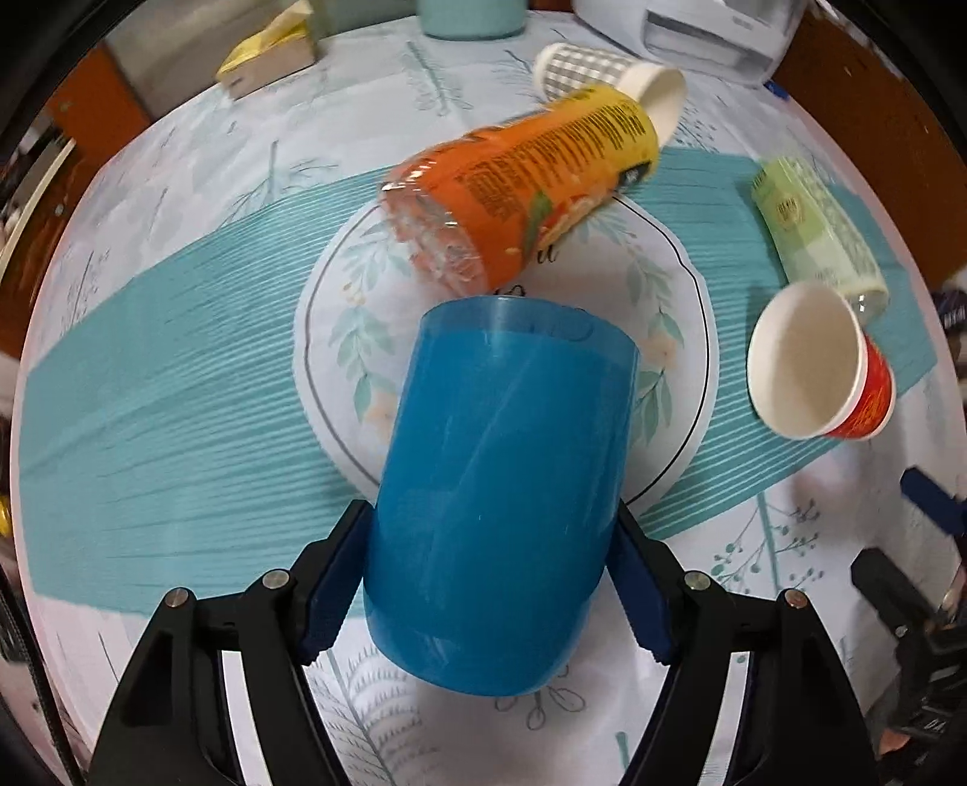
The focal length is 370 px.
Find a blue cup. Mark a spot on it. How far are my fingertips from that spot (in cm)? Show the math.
Where the fingertips would meet: pixel (480, 507), depth ≈ 13.1 cm
Blue cup: pixel (501, 490), depth ≈ 8.1 cm
Ahead = object depth − fingertip depth = 8.1 − 13.1 = -5.0 cm
Right of the fingertips ≈ 0.5 cm
Down from the fingertips ≈ -1.7 cm
Straight-line distance = √(ahead² + right² + down²) = √((-5.0)² + 0.5² + (-1.7)²) = 5.3 cm
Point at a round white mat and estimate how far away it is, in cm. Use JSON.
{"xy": [676, 338], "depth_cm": 15.4}
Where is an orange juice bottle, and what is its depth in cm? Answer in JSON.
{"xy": [526, 193], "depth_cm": 11.0}
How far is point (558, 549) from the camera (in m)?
0.082
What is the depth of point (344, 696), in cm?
11.7
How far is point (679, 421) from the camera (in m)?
0.145
